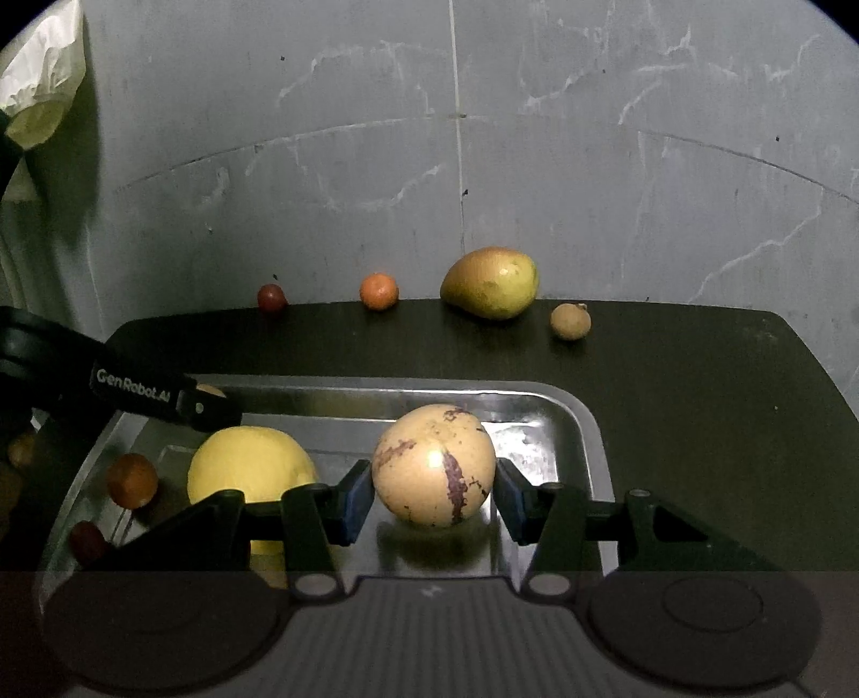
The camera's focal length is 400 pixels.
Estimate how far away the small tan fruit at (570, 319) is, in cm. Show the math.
Physical size ≈ 2.4 cm
Endpoints: (570, 303), (570, 340)
Size in pixels = 340 − 303 = 37 px
Depth = focal length × physical size ÷ size in pixels = 400 × 2.4 ÷ 37 = 25.9 cm
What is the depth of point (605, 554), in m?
0.124
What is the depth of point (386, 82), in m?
0.201
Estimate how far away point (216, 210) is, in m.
0.259
